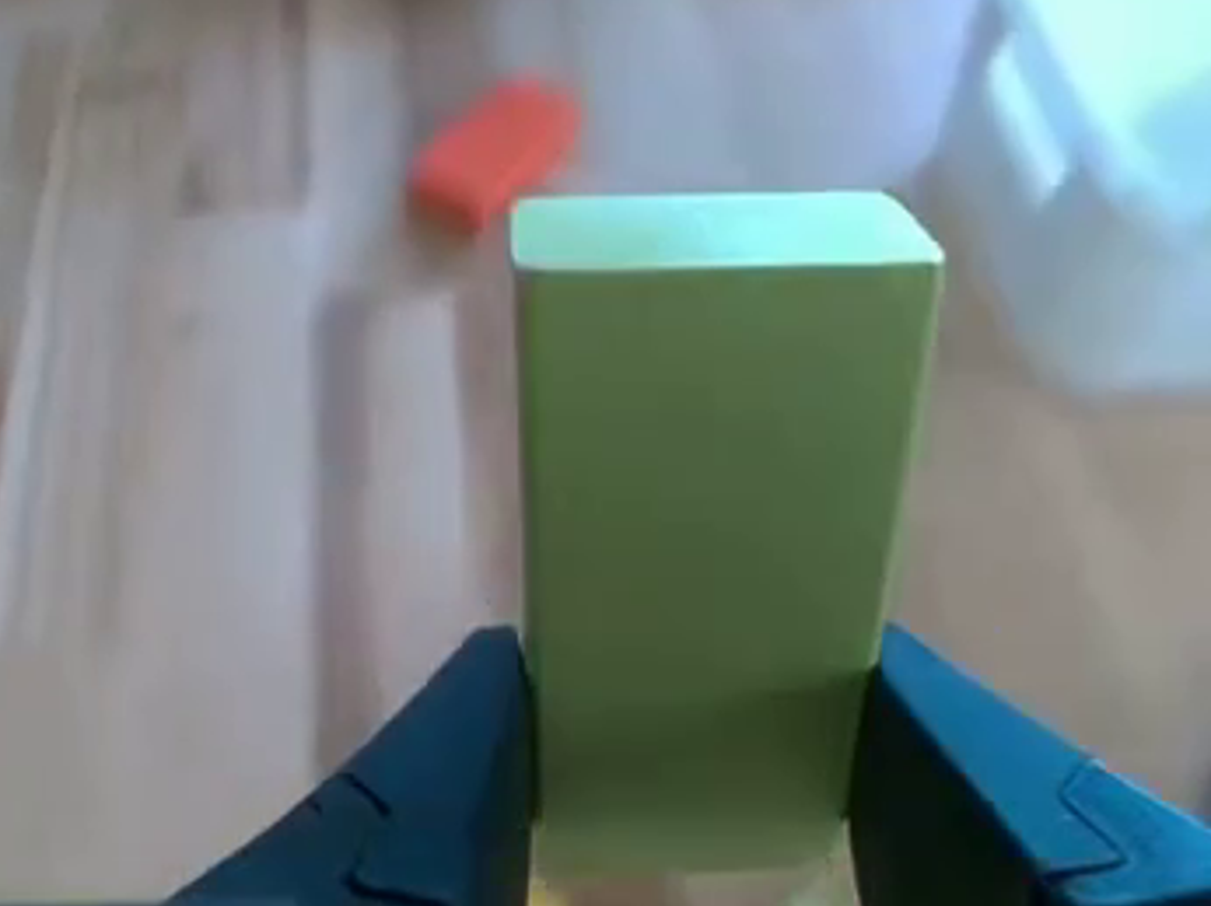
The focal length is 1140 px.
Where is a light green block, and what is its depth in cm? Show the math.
Pixel: (722, 498)
Opposite edges: (525, 538), (896, 526)
Size in the image = sqrt((896 - 525)**2 + (538 - 526)**2) = 371 px
Actual size ~ 2.8 cm
Depth = focal length * actual size / size in the image = 1140 * 2.8 / 371 = 8.6 cm
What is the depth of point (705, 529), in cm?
8.6
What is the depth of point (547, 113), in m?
0.40
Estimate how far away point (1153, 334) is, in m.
0.34
